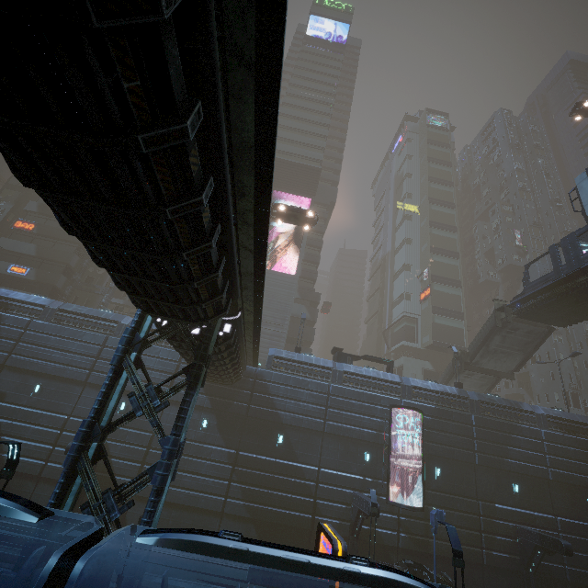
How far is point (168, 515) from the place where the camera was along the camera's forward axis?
19.0 m

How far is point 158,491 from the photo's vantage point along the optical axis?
853 cm

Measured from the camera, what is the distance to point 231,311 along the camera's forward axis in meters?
13.9

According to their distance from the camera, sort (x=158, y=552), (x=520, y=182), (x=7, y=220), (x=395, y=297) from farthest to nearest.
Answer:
(x=520, y=182) > (x=395, y=297) > (x=7, y=220) > (x=158, y=552)

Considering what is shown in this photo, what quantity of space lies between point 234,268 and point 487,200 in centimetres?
7471

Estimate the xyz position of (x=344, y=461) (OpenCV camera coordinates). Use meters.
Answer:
(3.69, 12.35, 21.66)

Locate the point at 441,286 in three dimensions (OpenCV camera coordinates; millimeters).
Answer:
(25031, -1326, 49906)

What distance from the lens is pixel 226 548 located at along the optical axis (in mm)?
5891

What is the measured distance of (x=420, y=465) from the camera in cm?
2220

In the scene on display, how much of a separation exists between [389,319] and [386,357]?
7.32 m

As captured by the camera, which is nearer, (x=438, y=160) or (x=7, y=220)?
(x=7, y=220)

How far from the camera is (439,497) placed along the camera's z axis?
2127 centimetres

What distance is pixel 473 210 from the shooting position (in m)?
69.4

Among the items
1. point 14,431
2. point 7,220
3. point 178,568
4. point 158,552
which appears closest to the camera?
point 178,568

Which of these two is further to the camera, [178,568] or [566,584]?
[566,584]

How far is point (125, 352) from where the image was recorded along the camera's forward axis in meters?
9.97

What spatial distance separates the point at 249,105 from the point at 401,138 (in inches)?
3251

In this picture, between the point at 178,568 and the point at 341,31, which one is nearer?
the point at 178,568

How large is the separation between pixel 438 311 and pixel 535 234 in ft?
85.4

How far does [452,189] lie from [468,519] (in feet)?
191

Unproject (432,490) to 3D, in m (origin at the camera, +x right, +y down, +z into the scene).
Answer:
(10.25, 14.54, 21.80)

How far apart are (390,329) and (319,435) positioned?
37.1m

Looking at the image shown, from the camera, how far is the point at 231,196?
21.2 feet
